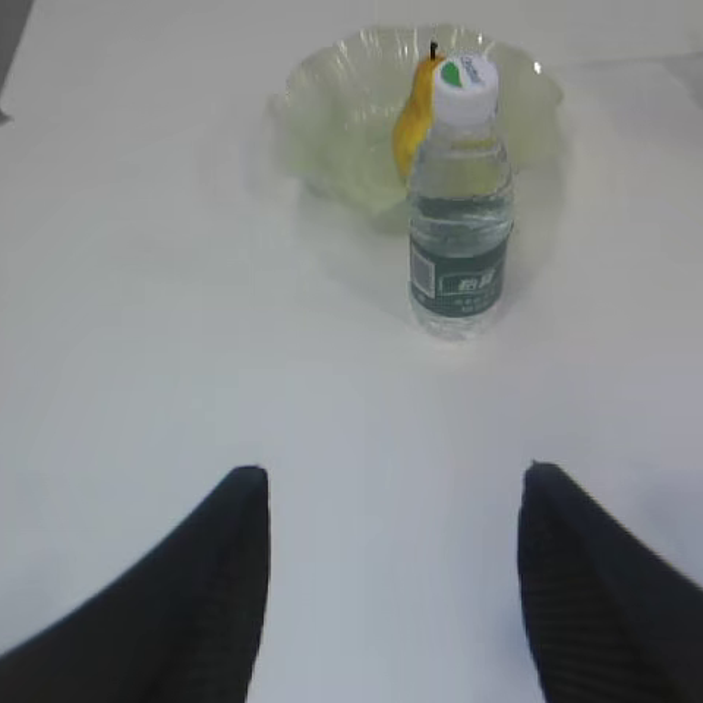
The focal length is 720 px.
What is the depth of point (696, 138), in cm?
57.5
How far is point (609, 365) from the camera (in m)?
0.448
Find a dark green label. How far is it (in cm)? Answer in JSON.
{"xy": [462, 286], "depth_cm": 42.0}
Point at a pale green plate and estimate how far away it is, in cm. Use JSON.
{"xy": [336, 113], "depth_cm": 58.2}
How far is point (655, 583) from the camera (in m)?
0.082
